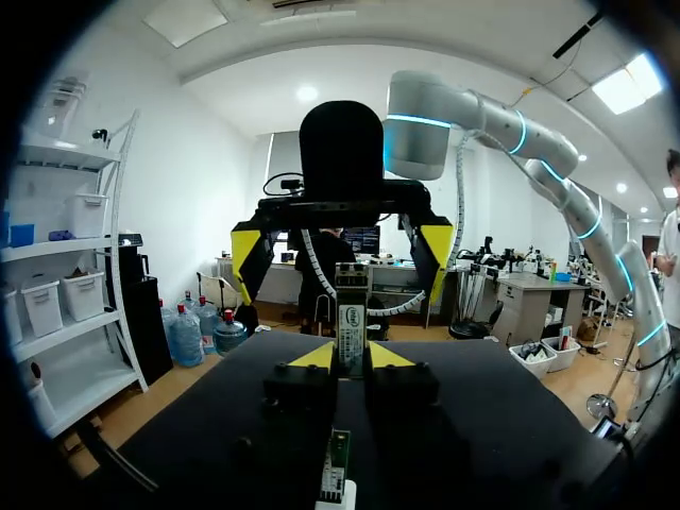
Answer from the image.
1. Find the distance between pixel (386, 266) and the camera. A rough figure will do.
241 centimeters from the camera.
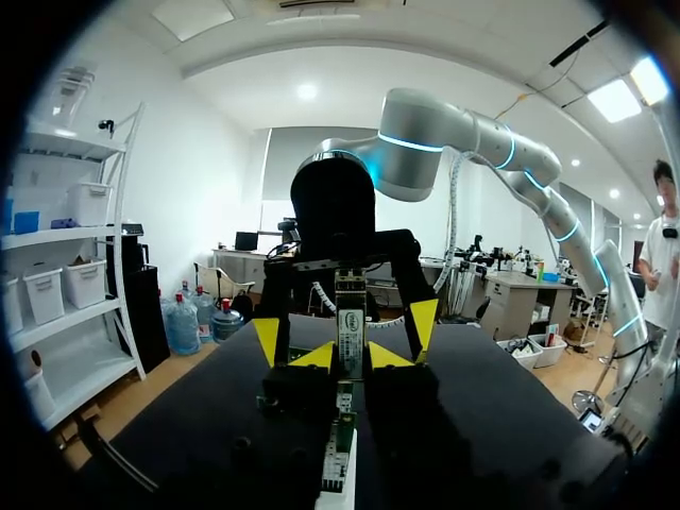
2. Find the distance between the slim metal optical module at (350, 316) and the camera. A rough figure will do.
11 centimeters from the camera.
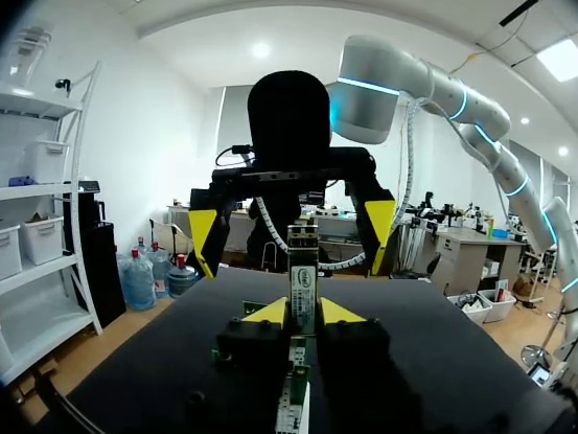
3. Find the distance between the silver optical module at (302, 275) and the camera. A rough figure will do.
10 centimeters from the camera.
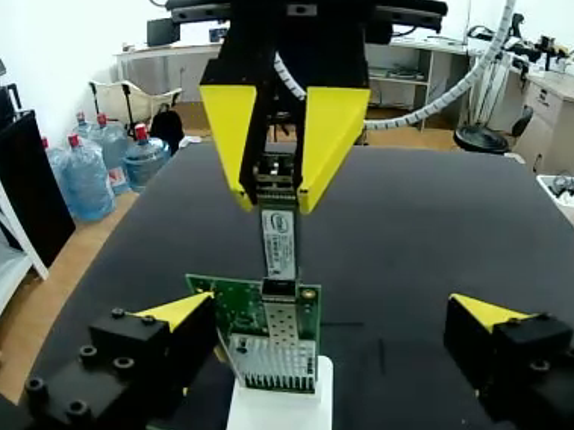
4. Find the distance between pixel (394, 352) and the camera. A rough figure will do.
26 centimeters from the camera.
